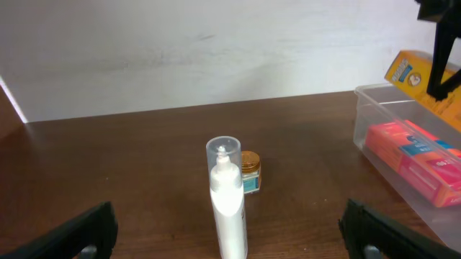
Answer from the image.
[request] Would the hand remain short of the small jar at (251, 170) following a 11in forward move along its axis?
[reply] No
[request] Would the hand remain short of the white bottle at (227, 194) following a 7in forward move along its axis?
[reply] No
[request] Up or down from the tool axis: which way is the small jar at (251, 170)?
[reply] Down
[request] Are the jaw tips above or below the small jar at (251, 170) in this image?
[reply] Below
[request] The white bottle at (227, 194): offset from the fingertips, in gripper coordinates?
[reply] 0.1in left, 2.4in down, 3.1in forward
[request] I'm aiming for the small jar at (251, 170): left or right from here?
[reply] Right
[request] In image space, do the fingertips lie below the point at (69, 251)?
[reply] No
